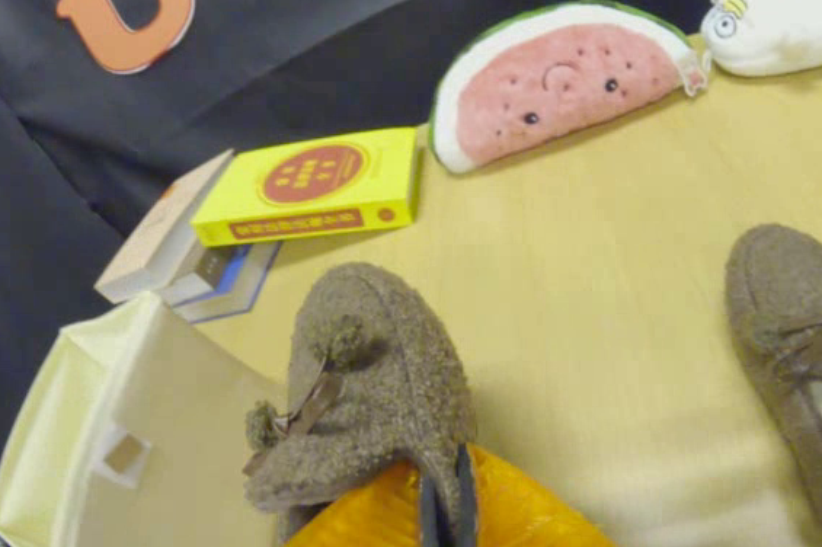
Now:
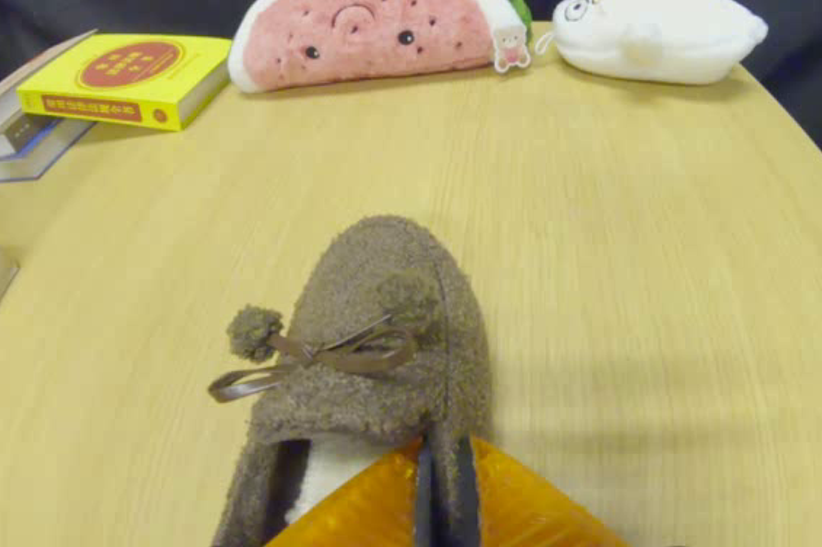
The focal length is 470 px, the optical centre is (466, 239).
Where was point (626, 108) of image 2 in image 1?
[799, 98]
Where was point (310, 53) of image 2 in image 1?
[529, 118]
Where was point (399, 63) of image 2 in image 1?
[608, 109]
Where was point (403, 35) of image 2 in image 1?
[609, 83]
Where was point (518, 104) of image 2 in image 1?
[720, 119]
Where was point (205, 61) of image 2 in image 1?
[397, 153]
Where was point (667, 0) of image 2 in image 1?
[790, 1]
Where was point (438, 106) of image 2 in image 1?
[672, 138]
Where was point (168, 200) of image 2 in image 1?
[474, 283]
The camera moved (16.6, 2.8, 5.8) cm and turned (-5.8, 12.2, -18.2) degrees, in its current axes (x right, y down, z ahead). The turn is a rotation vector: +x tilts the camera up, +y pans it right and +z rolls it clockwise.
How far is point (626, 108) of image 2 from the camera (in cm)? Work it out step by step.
Match in image 1: (799, 98)
Lens distortion: too large to triangulate
Depth ~ 35.5 cm
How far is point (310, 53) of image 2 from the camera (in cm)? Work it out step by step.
Match in image 1: (529, 118)
Lens distortion: too large to triangulate
Depth ~ 40.0 cm
